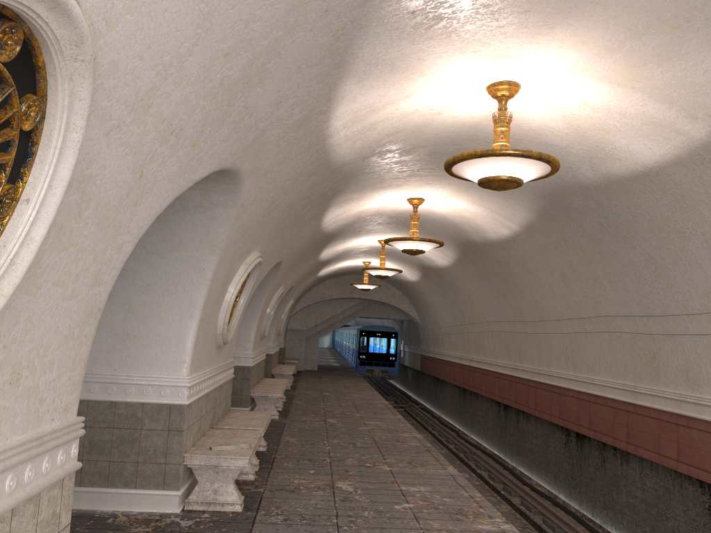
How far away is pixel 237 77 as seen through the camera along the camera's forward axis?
3.22m

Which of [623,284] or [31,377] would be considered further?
[623,284]

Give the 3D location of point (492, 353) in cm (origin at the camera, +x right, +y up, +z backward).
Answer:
(338, -215, -1517)

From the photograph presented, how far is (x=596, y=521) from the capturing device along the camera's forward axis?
31.3 feet

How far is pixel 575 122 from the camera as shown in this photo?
6.04m

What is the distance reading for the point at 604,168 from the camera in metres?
6.66

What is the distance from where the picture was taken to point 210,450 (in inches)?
237

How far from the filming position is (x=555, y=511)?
9.35 metres

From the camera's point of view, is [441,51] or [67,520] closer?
[67,520]

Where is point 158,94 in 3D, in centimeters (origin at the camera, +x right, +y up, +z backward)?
(-84, 73, -262)

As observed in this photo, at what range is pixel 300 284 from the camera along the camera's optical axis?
18.1 meters

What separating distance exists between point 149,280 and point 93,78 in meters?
4.01

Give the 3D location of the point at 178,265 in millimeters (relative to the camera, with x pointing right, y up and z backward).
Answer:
(-1624, 10, -5638)

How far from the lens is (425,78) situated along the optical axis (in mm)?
5177

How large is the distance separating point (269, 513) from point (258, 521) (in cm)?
27

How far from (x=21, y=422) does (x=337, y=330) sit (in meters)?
54.3

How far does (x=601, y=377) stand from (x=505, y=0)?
6.97 metres

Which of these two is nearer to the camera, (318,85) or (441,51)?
(318,85)

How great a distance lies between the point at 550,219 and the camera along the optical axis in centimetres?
881

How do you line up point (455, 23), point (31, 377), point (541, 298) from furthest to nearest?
point (541, 298) → point (455, 23) → point (31, 377)

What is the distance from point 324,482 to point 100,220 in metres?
5.13

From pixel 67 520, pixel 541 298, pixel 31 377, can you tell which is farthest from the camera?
pixel 541 298

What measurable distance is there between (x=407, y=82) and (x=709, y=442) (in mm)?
5204
